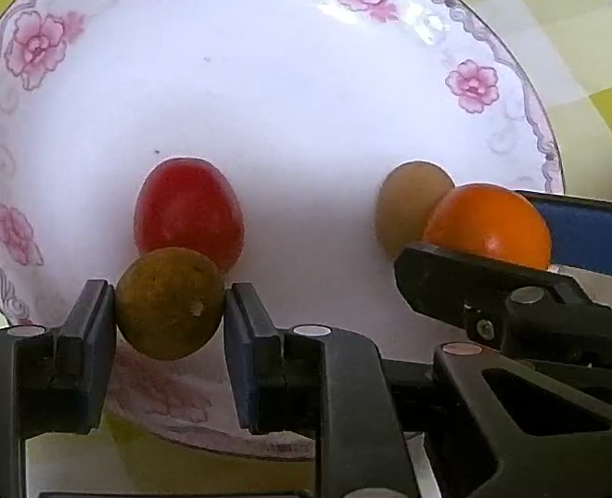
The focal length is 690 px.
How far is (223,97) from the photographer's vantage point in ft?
0.739

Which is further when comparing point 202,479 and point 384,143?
point 384,143

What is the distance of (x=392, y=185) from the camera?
0.205 meters

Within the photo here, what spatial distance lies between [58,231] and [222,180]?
0.159 ft

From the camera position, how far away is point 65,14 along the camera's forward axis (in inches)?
7.96

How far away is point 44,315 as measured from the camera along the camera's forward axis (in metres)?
0.161

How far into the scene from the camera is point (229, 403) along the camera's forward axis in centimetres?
17.5

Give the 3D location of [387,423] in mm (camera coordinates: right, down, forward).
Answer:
(10, 22, 84)

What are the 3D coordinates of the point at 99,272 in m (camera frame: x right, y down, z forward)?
(-0.057, 0.007, 0.188)

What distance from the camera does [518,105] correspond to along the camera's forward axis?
22.3 cm

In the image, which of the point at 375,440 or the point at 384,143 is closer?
the point at 375,440

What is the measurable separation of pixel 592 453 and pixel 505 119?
0.557ft

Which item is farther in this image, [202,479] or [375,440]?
[202,479]

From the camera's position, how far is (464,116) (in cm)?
23.5

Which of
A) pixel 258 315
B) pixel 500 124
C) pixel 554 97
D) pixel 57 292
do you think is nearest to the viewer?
pixel 258 315

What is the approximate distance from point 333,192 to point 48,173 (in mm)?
89

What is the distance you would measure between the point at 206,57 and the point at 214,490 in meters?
0.141

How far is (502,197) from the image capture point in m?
0.174

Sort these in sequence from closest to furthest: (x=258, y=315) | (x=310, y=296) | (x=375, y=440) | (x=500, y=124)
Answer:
(x=375, y=440) → (x=258, y=315) → (x=310, y=296) → (x=500, y=124)

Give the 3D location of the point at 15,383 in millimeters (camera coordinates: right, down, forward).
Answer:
(-39, 19, 88)

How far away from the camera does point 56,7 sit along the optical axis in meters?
0.199

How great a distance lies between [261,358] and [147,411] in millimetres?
53

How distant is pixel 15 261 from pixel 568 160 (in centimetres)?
20.6
